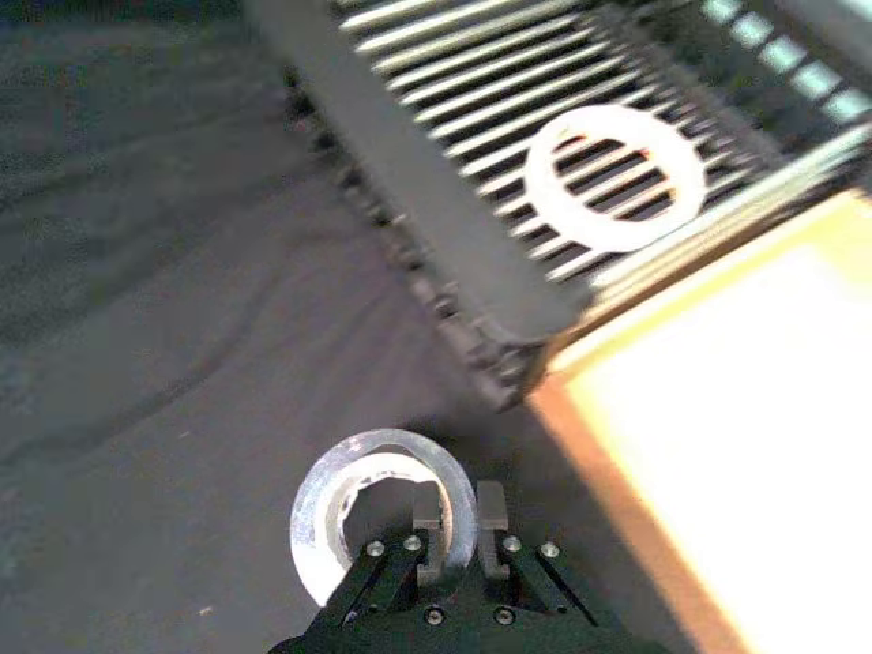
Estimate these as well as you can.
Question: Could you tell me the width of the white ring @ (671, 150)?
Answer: Around 9.8 cm across.

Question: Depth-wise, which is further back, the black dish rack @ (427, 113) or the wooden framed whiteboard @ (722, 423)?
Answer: Farther: the black dish rack

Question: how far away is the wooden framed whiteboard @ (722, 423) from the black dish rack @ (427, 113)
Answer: It comes to 23.0 cm.

